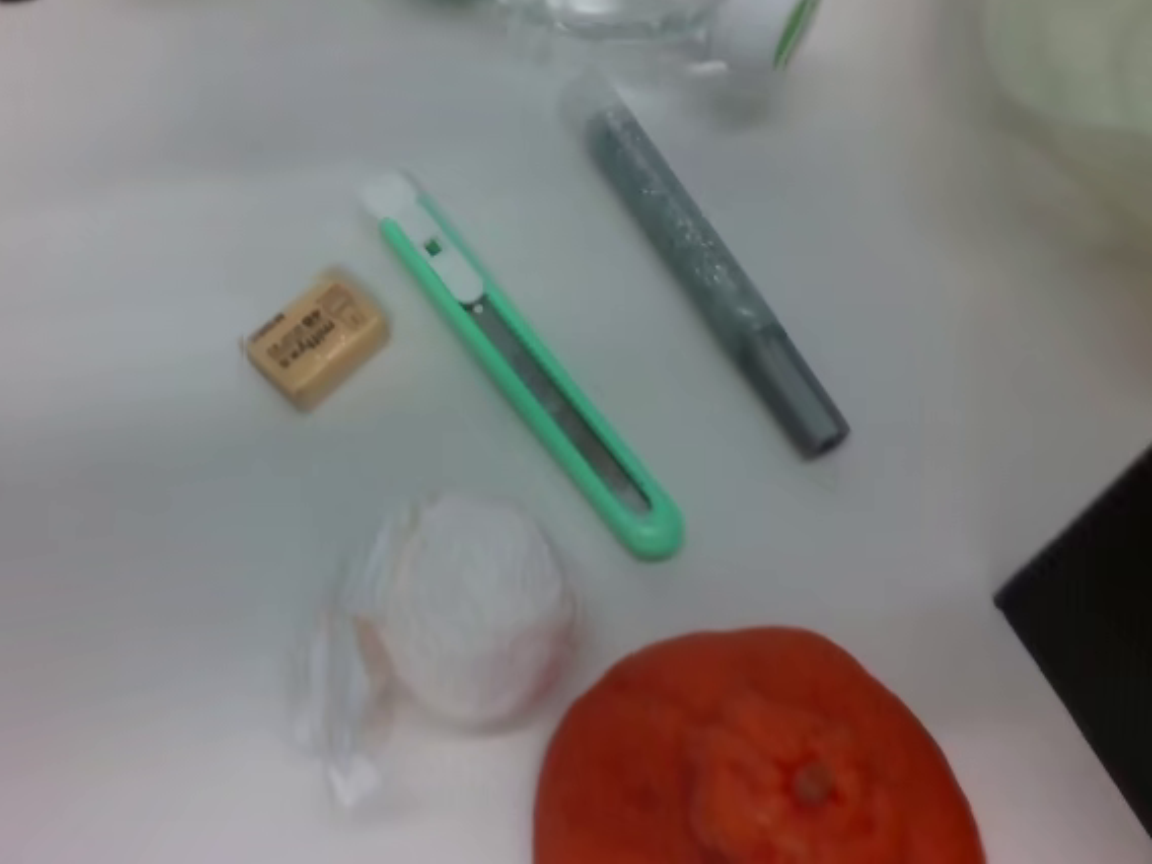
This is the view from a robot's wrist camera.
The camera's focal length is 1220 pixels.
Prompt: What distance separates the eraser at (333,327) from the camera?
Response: 314mm

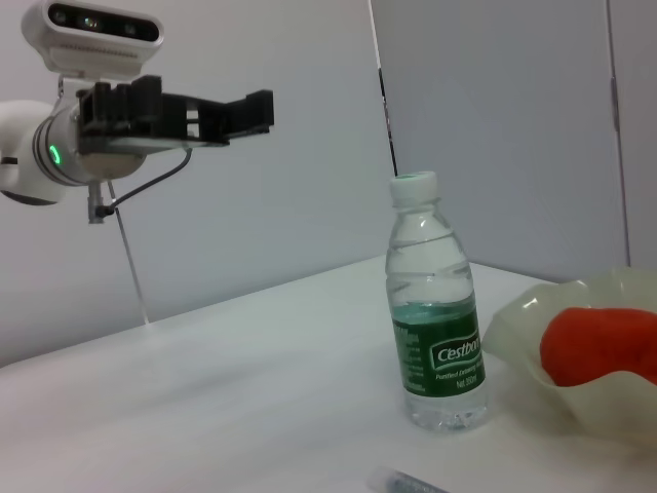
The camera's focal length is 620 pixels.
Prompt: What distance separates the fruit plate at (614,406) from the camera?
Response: 361mm

